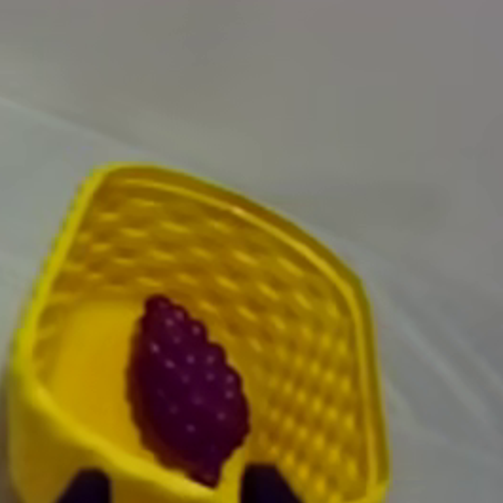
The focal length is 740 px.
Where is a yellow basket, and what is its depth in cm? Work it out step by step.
Pixel: (44, 306)
Endpoints: (22, 313), (390, 484)
Apparent span = sqrt((390 - 22)**2 + (484 - 313)**2) = 406 px
Physical span ~ 17.1 cm
Depth = focal length * physical span / apparent span = 740 * 17.1 / 406 = 31.2 cm
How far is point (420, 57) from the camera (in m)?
0.554
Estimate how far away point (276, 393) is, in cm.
42.8
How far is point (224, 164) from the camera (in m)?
0.619
